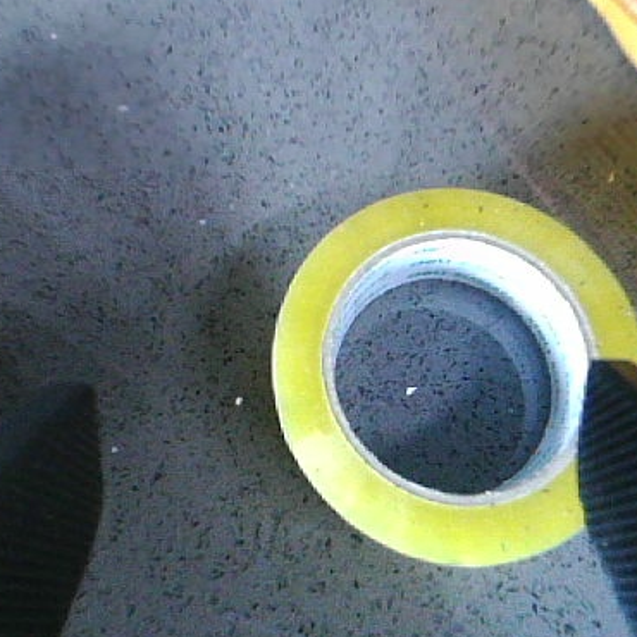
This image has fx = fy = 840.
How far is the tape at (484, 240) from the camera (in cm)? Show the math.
Real span: about 11.2 cm
Opposite edges: (382, 543), (515, 202)
Span in pixels = sqrt((515 - 382)^2 + (543 - 202)^2) = 366 px
Distance = focal length * real span / span in pixels = 840 * 11.2 / 366 = 25.7 cm
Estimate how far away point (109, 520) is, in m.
0.286
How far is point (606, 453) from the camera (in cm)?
10.4
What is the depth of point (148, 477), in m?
0.291
